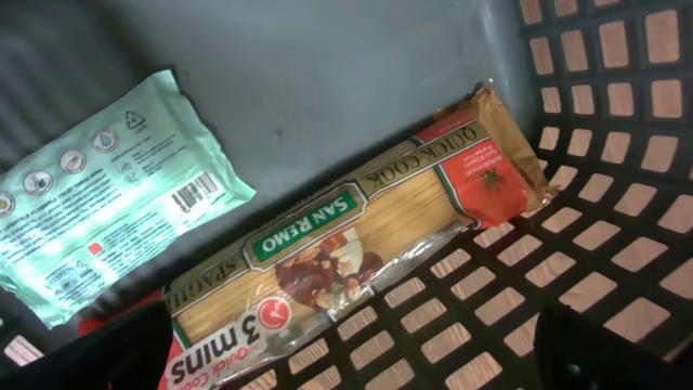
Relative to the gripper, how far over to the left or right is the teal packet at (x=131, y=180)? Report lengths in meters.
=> Something like 0.115 m to the left.
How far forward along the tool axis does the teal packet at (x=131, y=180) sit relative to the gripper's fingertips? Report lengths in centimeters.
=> Approximately 10.0 cm.
